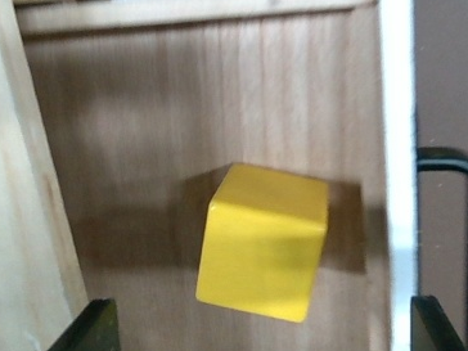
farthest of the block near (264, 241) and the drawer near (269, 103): drawer
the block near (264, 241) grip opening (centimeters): 5
